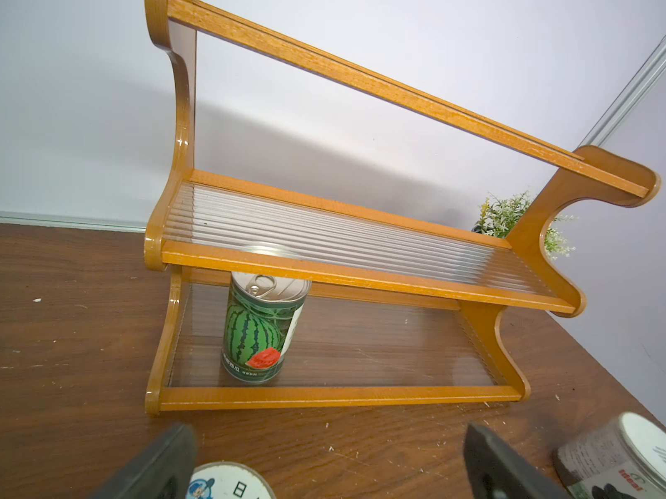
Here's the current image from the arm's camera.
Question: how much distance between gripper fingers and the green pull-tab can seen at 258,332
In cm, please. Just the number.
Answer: 17.4

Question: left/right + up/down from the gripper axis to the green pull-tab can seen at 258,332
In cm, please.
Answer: left by 6.2, down by 7.6

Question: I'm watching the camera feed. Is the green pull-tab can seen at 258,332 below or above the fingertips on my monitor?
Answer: above

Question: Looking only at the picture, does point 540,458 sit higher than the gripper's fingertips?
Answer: no

